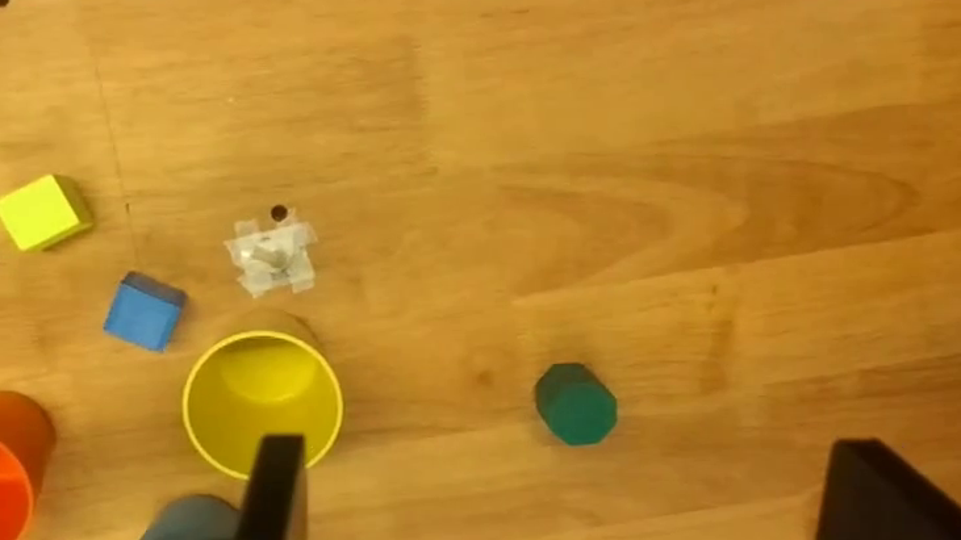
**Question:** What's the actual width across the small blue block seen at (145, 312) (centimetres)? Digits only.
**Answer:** 3

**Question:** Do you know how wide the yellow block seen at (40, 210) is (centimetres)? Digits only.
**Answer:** 4

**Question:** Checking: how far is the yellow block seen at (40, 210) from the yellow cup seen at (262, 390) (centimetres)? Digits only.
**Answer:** 16

